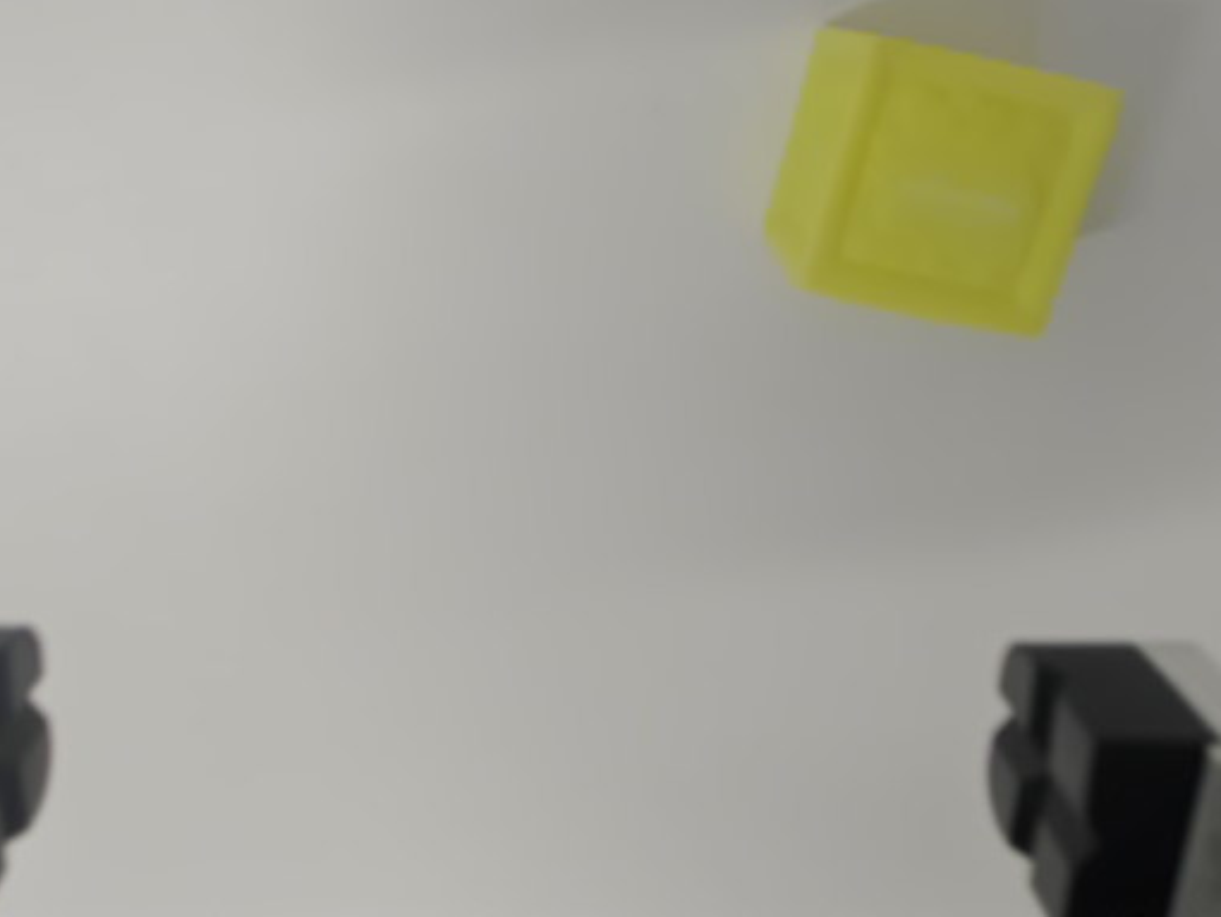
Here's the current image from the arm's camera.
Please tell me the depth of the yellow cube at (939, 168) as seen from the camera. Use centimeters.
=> 25.3
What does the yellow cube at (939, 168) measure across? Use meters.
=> 0.066
